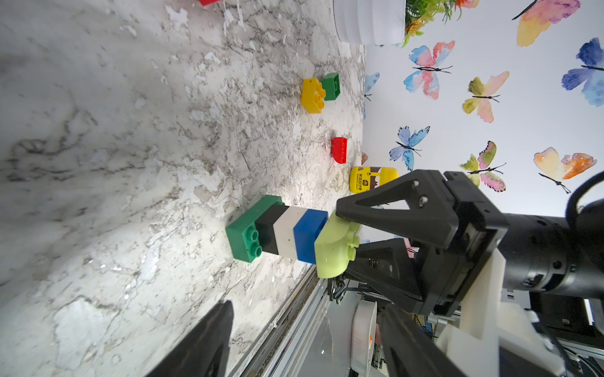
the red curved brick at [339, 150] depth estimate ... 40.4 cm
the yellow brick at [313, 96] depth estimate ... 27.8 cm
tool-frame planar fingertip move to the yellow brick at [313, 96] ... 1.1 cm right and 6.8 cm up
